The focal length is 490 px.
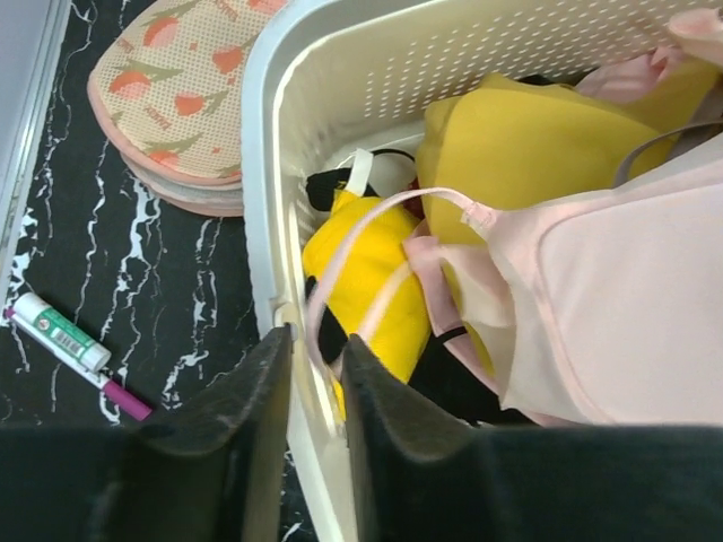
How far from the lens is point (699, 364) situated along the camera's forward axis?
0.202 metres

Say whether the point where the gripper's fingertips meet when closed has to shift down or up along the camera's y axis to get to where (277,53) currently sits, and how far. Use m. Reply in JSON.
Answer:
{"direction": "up", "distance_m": 0.103}

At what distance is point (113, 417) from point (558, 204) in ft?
0.549

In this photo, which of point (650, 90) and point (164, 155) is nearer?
point (650, 90)

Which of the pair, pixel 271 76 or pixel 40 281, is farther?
pixel 40 281

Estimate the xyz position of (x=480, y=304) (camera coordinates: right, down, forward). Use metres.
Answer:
(0.058, 0.016, 0.244)

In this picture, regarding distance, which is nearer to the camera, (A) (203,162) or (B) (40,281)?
(A) (203,162)

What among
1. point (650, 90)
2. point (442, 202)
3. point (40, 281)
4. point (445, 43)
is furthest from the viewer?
point (40, 281)

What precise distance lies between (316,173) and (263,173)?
121mm

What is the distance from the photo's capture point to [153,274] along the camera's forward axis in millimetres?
373

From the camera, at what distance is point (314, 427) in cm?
19.7

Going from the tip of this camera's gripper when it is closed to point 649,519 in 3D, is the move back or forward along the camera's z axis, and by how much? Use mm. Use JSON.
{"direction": "back", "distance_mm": 111}

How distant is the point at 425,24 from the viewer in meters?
0.218

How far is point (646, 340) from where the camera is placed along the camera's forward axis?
7.99 inches

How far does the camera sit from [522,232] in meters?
0.194

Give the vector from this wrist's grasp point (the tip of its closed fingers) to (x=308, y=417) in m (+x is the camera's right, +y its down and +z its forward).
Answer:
(-0.007, 0.039, 0.046)

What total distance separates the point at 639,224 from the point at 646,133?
0.087 m

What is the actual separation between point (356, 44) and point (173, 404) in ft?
0.603

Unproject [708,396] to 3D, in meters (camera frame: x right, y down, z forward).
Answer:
(0.139, 0.051, 0.205)

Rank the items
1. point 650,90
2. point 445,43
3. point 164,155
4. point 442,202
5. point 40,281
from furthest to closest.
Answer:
point 40,281 → point 164,155 → point 650,90 → point 442,202 → point 445,43

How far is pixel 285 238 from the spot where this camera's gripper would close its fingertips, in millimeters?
72

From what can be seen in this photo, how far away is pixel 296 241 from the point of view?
0.784 feet

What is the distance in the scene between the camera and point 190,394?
0.092 m

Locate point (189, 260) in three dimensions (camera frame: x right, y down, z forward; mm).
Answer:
(-135, -8, 374)

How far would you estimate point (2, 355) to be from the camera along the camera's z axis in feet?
1.227

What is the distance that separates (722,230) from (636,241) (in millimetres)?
27

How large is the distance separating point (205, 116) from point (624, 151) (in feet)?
0.892
